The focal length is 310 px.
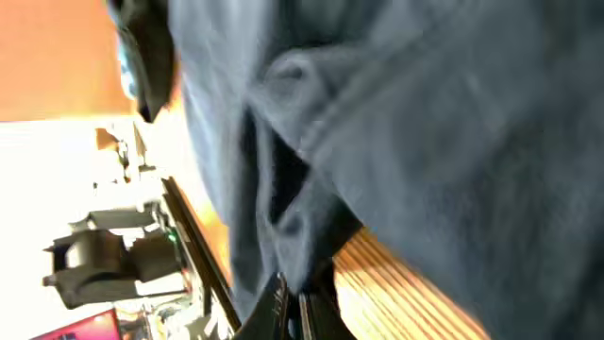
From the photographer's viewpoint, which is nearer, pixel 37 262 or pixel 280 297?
pixel 280 297

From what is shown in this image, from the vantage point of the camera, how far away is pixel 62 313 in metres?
0.324

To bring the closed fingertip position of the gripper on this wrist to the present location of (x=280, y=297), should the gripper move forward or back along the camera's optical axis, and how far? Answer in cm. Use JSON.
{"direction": "back", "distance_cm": 2.4}

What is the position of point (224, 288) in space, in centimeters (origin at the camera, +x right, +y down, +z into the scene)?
(-8.9, 14.2, 36.3)

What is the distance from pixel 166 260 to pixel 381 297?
32.7 cm

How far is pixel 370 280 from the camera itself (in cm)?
15.7

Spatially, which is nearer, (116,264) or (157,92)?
(116,264)

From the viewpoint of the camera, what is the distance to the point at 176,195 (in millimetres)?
484

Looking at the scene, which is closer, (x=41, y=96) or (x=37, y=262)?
(x=37, y=262)

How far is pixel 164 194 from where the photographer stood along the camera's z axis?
0.482 m

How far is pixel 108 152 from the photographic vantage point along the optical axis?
71.69 inches

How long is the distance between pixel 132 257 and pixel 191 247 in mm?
70

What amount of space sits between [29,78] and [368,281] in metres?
0.775

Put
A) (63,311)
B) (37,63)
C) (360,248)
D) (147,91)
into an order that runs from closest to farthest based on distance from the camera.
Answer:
1. (360,248)
2. (63,311)
3. (147,91)
4. (37,63)

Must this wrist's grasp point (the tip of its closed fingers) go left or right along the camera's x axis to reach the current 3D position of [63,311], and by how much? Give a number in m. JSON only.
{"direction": "left", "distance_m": 0.251}

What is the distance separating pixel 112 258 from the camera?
1.166 ft

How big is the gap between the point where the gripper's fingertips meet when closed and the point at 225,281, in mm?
305

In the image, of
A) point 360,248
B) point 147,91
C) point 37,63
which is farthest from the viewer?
point 37,63

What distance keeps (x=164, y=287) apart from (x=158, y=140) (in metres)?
0.281

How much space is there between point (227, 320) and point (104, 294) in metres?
0.144

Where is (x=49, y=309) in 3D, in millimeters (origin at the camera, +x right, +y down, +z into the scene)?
(-258, 145, 313)

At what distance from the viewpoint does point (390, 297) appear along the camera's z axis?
0.486 ft

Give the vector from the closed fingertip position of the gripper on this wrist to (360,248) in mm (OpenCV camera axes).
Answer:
(32, 7, 64)

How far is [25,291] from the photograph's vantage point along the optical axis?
1.010 feet

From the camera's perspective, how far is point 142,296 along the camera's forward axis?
1.229 ft

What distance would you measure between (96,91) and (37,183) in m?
1.630

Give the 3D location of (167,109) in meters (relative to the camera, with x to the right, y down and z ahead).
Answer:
(-0.196, -0.089, 0.455)
